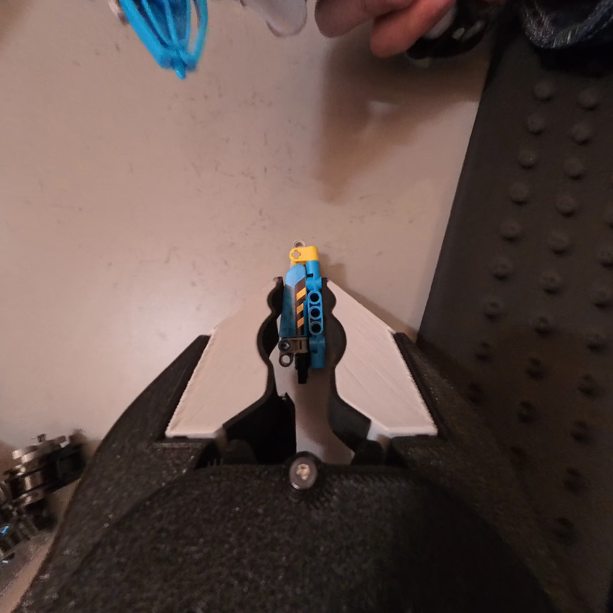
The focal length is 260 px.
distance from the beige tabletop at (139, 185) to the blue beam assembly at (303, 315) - 164 mm
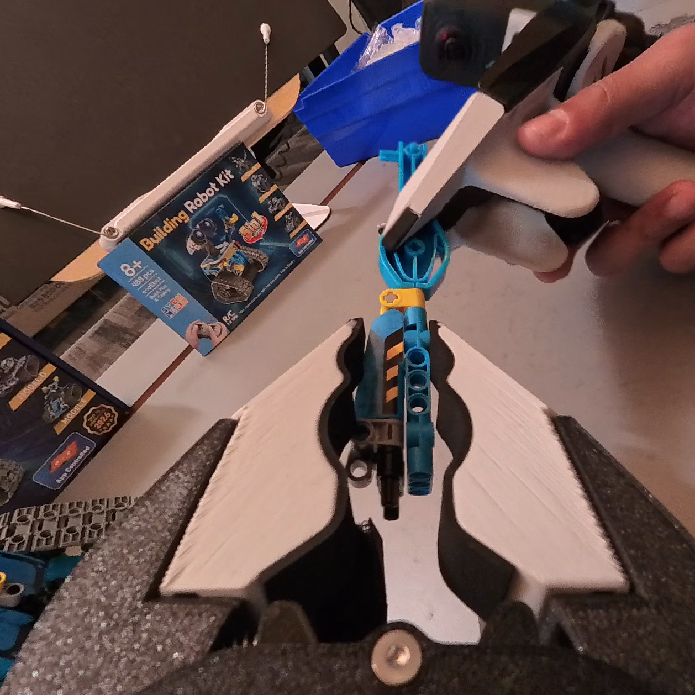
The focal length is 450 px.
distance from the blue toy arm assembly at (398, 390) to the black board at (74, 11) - 516 mm
